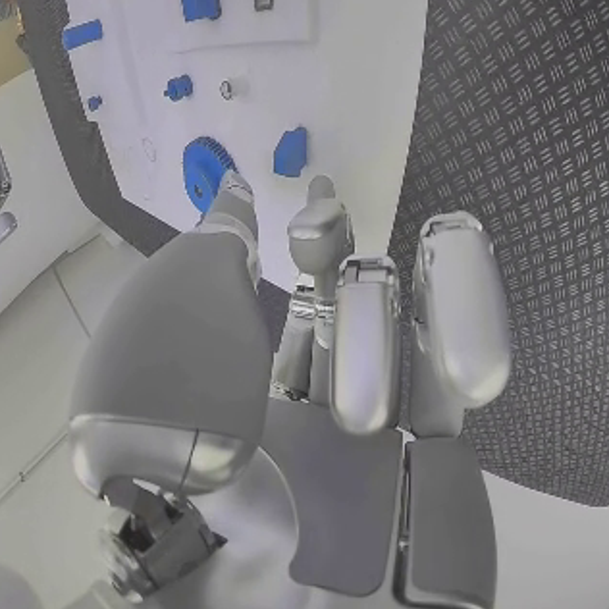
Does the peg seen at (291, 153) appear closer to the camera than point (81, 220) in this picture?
yes
